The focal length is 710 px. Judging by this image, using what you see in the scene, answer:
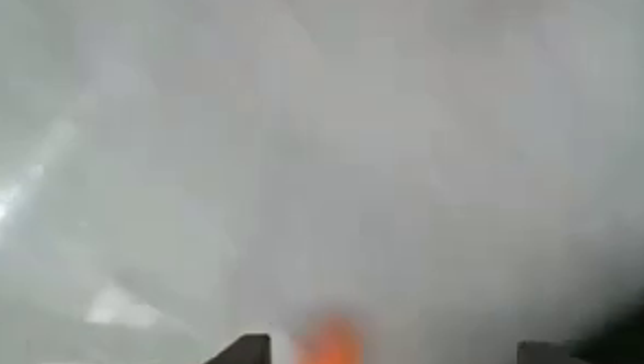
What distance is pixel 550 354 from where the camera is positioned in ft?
0.307

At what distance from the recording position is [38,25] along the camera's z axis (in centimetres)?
18.8

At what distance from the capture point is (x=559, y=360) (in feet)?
0.298

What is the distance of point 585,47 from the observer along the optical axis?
173 mm
